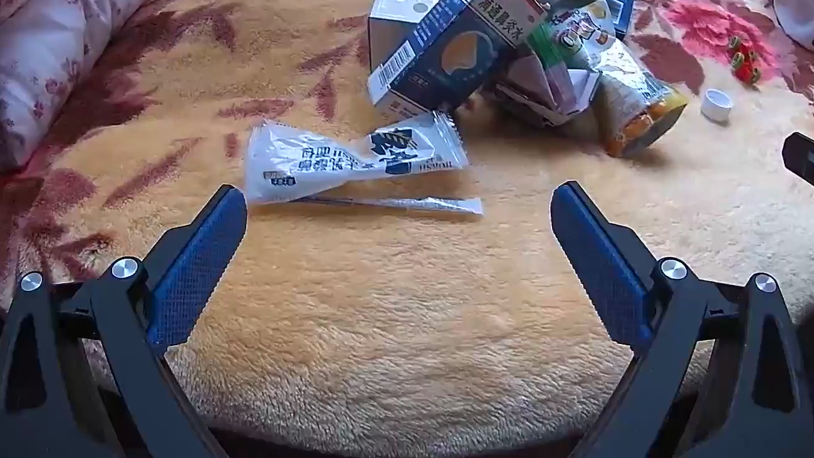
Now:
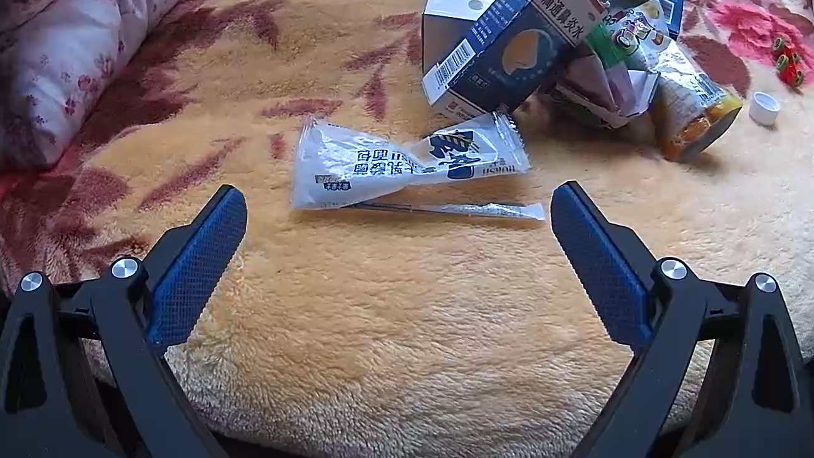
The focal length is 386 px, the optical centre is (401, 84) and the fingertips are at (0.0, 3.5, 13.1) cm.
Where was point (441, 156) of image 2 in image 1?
[382, 153]
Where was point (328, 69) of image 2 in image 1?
[282, 71]
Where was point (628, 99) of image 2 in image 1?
[568, 97]
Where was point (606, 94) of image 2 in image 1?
[546, 93]
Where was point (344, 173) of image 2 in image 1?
[289, 169]
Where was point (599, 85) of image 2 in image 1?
[538, 84]
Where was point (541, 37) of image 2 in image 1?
[480, 38]
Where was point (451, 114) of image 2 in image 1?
[394, 113]
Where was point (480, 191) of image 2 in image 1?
[418, 186]
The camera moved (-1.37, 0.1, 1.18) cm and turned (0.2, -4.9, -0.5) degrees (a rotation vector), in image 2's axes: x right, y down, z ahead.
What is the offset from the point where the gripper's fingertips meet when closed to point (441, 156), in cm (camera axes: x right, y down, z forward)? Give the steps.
Match in image 1: (382, 153)
Lens distortion: small
Corrected for the turn = (382, 153) rotated by (-0.2, 4.9, 0.5) degrees = (414, 154)
Shift in x = 414 - 441 = -27 px
Pixels from centre = 414 - 401 = 13 px
Depth = (focal length × move right - pixels from centre × move ahead) / shift = (386 × (-1.37) - 13 × 1.18) / (-27) = (-528.82 - 15.34) / (-27) = -544.16 / (-27) = 20.2 cm
Right of the camera = (x - centre x) × depth / focal length = (441 - 401) × 20.2 / 386 = 2.1 cm
Down from the camera = (y - centre y) × depth / focal length = (156 - 84) × 20.2 / 386 = 3.8 cm
From the fingertips = (right, down, depth) - fingertips = (2.1, 3.8, 20.2) - (0.0, 3.5, 13.1) = (2.1, 0.3, 7.1) cm
Would the fingertips close on that exact spot? no
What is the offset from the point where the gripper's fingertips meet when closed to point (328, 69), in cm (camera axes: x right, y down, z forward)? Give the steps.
Match in image 1: (282, 71)
Lens distortion: too large to triangulate
Depth ≈ 30.9 cm
Right of the camera = (x - centre x) × depth / focal length = (328 - 401) × 30.9 / 386 = -5.8 cm
Down from the camera = (y - centre y) × depth / focal length = (69 - 84) × 30.9 / 386 = -1.2 cm
From the fingertips = (right, down, depth) - fingertips = (-5.8, -1.2, 30.9) - (0.0, 3.5, 13.1) = (-5.8, -4.7, 17.8) cm
Would the fingertips close on that exact spot? no
